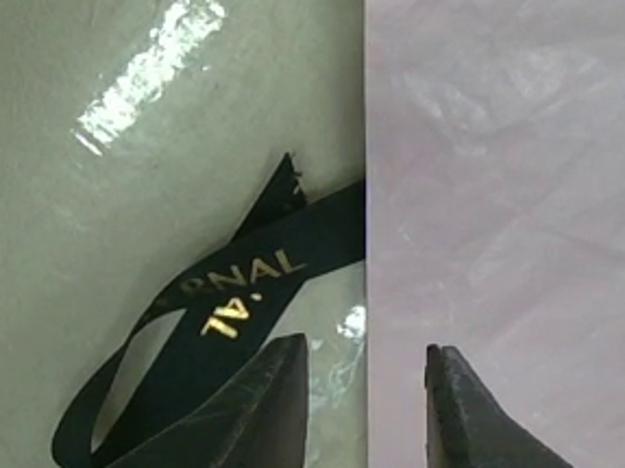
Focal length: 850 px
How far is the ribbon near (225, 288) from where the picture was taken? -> 25.4 centimeters or so.
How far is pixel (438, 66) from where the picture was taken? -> 21.5 centimeters or so.
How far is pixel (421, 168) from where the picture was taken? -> 22.7 centimeters or so.
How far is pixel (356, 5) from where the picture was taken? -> 23.3 centimeters or so.
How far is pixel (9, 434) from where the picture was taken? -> 27.4 centimeters or so.
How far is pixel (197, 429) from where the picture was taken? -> 10.1 centimeters or so.
